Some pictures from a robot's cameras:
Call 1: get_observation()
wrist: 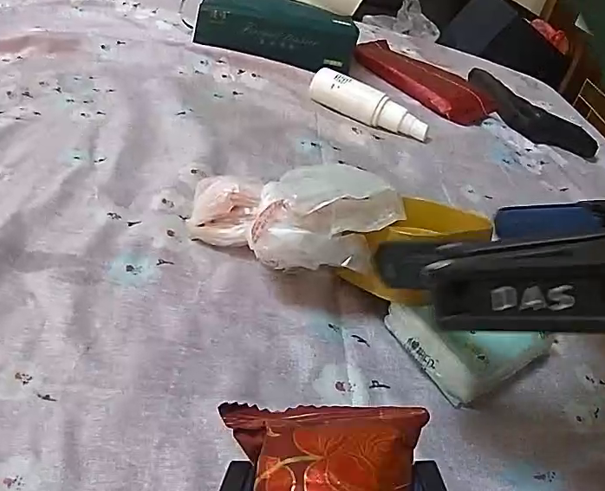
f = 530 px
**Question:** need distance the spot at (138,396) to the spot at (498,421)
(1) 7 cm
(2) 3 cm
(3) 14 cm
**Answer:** (3)

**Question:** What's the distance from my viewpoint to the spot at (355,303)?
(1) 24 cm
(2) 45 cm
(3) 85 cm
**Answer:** (1)

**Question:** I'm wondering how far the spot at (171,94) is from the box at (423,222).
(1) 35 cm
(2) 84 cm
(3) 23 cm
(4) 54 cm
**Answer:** (3)

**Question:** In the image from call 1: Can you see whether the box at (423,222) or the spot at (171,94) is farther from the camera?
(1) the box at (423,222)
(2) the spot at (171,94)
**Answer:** (2)

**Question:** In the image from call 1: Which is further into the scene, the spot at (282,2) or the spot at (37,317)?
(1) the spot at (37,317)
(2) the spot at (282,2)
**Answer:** (2)

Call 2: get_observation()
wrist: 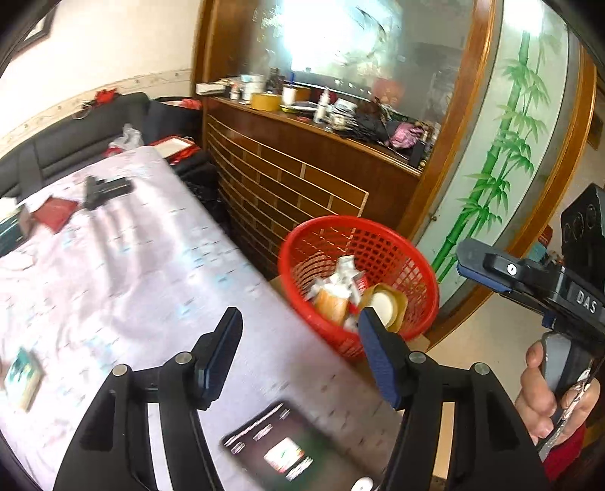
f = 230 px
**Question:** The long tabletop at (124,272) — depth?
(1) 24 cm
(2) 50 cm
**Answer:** (1)

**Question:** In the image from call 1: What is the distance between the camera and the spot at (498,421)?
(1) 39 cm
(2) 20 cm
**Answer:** (2)

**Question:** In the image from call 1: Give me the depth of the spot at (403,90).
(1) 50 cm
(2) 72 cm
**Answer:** (1)

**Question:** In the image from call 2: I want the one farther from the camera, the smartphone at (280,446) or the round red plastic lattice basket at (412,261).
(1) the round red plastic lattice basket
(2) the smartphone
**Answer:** (1)

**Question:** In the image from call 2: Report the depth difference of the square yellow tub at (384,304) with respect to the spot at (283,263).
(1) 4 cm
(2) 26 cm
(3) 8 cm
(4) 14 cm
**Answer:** (3)

